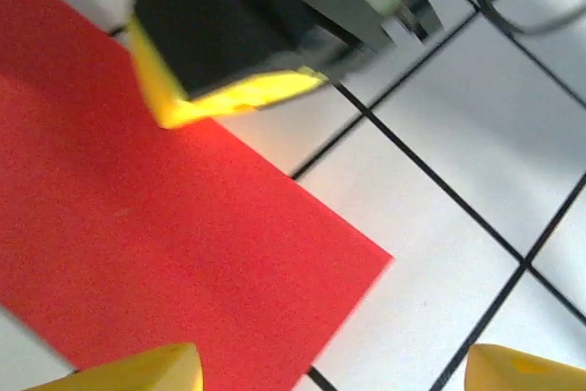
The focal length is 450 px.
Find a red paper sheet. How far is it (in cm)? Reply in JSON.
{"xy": [127, 235], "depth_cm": 16.9}
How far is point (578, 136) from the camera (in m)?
0.234
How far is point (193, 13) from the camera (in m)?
0.128
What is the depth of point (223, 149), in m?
0.188
